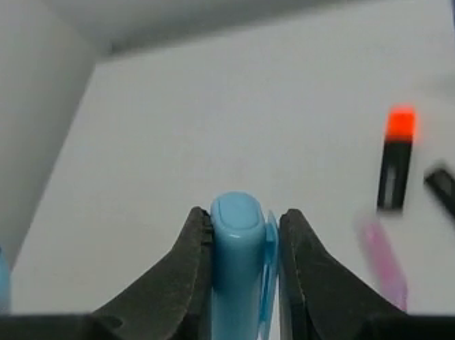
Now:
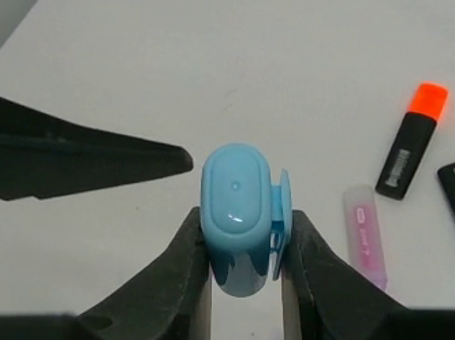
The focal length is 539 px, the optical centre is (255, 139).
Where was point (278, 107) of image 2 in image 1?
[281, 166]
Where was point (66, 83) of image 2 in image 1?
[105, 199]
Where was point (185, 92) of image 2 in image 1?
[203, 176]
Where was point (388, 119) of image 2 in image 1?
[374, 148]
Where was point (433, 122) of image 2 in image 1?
[409, 138]
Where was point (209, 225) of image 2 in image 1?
moved
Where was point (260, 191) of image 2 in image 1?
moved
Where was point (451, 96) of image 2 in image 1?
[418, 113]
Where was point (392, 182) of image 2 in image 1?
[388, 199]
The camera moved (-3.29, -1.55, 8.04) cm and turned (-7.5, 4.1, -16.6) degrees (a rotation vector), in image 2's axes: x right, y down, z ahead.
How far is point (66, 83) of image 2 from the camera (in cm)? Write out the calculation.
Same point in image 1: (105, 199)
Lens distortion: small
With the camera's turn undone = (105, 199) rotated by (7.5, -4.1, 16.6) degrees = (62, 78)
Disparity in y = 78 - 83 = -5 px, too small to triangulate
Depth by eye ≈ 61.3 cm
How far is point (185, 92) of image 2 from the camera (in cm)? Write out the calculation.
Same point in image 1: (203, 176)
Lens distortion: small
With the camera's turn undone = (203, 176) rotated by (7.5, -4.1, 16.6) degrees = (166, 84)
Disparity in x = 166 - 185 = -19 px
Pixels from centre = 166 - 255 = -89 px
Depth = (focal length * move right - pixels from centre * move ahead) / disparity = (539 * (-3.29) - (-89) * 8.04) / (-19) = (-1773.31 - (-715.56)) / (-19) = -1057.75 / (-19) = 55.7 cm
